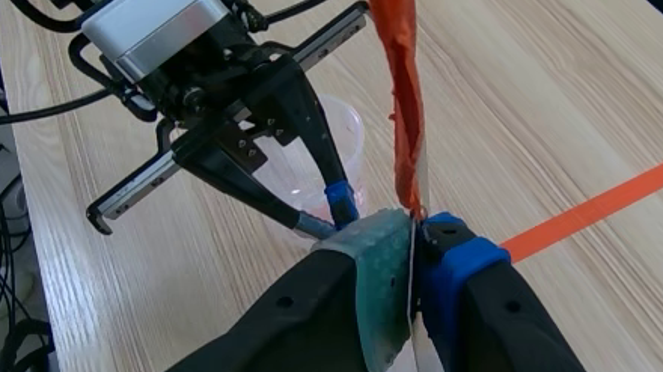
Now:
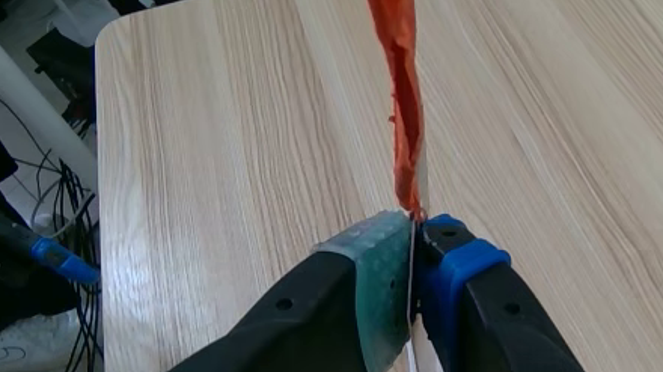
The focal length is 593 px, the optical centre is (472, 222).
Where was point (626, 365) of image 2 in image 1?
[441, 128]
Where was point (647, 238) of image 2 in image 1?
[458, 49]
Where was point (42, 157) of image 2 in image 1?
out of view
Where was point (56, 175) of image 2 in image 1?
out of view
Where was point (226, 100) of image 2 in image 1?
out of view
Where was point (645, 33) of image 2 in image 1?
out of view
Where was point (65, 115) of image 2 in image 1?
out of view
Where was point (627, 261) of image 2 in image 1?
[443, 64]
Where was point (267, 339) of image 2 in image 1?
on the gripper
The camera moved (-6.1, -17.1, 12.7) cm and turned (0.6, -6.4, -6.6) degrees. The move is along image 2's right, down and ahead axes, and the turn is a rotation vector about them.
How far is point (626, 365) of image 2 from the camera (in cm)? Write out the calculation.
In image 1: (441, 128)
Lens distortion: small
Corrected for the turn = (441, 128) rotated by (-0.6, 6.4, 6.6) degrees = (518, 135)
Shift in y = 135 − 365 = -230 px
Pixels from centre = 135 − 222 = -87 px
Depth = (focal length × move down − pixels from centre × move ahead) ÷ shift = (593 × (-17.1) − (-87) × 12.7) ÷ (-230) = (-10140.3 − (-1104.9)) ÷ (-230) = -9035.4 ÷ (-230) = 39.3 cm
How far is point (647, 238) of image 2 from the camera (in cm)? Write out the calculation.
In image 1: (458, 49)
Lens distortion: small
Corrected for the turn = (458, 49) rotated by (-0.6, 6.4, 6.6) degrees = (544, 58)
Shift in y = 58 − 238 = -180 px
Pixels from centre = 58 − 222 = -164 px
Depth = (focal length × move down − pixels from centre × move ahead) ÷ shift = (593 × (-17.1) − (-164) × 12.7) ÷ (-180) = (-10140.3 − (-2082.8)) ÷ (-180) = -8057.5 ÷ (-180) = 44.8 cm
